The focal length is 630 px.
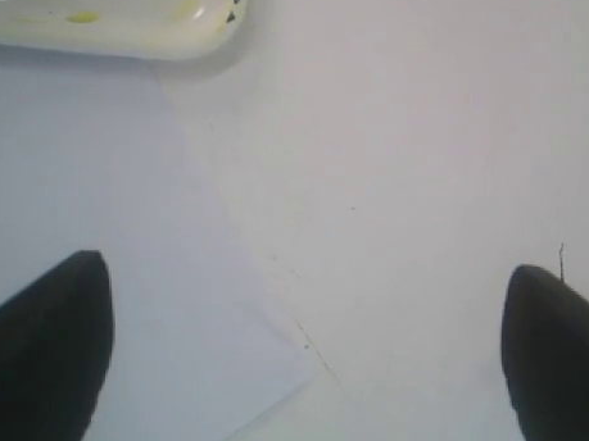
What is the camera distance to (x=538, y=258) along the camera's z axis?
29.3 cm

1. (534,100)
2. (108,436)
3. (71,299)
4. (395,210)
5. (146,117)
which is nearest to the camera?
(71,299)

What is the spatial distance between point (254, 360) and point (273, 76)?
12.0 centimetres

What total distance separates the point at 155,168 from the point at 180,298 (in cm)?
5.1

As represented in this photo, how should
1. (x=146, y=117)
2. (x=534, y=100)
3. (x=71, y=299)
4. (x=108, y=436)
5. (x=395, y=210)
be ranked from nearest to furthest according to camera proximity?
(x=71, y=299)
(x=108, y=436)
(x=146, y=117)
(x=395, y=210)
(x=534, y=100)

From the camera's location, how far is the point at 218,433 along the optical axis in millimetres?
238

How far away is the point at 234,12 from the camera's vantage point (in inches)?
10.47

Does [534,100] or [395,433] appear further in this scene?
[534,100]

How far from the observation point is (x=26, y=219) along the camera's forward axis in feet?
0.765

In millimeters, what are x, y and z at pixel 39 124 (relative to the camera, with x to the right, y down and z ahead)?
(-96, -36, 241)

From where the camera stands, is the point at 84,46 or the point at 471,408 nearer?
the point at 84,46

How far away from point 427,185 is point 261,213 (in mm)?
80

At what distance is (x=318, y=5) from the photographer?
28.8cm

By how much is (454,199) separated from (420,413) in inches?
3.69

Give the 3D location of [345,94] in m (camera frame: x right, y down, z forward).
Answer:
(0.023, -0.057, 0.282)

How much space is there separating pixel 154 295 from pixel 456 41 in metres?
0.188

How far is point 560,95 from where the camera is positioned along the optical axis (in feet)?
1.044

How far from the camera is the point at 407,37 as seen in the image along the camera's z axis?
0.298 m

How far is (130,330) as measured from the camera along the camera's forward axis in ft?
0.774

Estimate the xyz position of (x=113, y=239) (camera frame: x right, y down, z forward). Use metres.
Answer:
(-0.067, 0.007, 0.240)

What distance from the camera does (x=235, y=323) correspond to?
24.7 centimetres

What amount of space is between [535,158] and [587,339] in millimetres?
229
